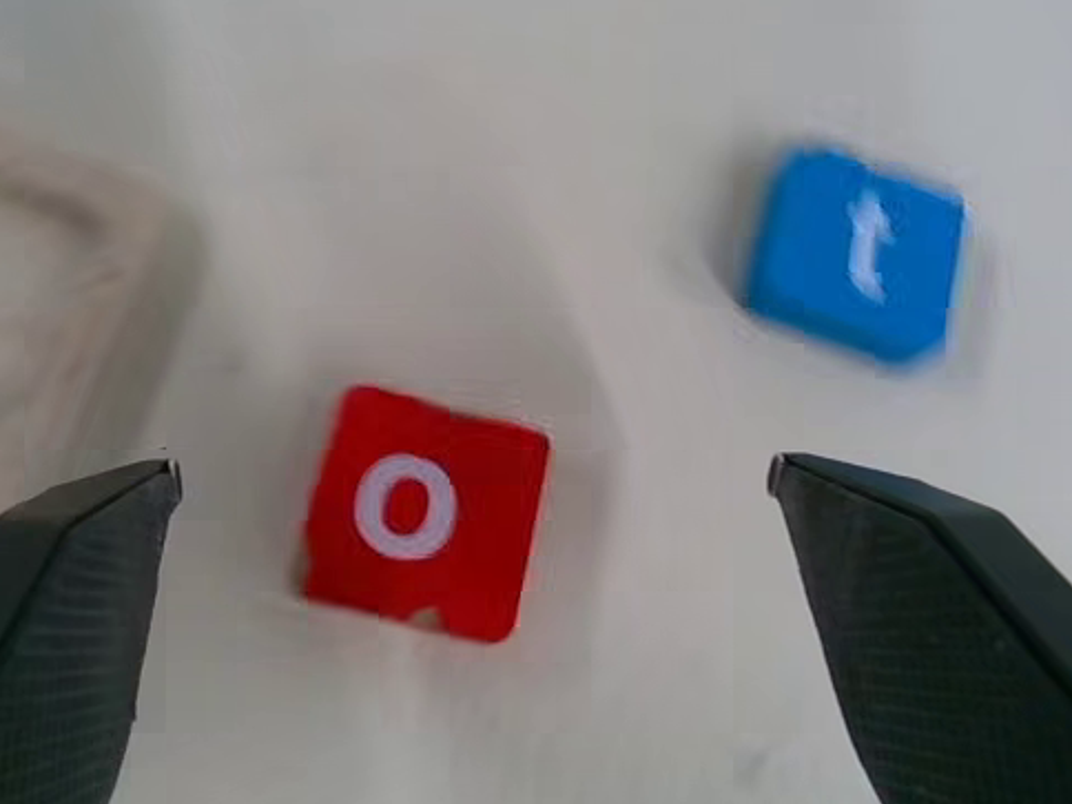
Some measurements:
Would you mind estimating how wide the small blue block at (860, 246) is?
~3.2 cm
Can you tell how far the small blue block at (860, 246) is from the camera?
~14.4 cm
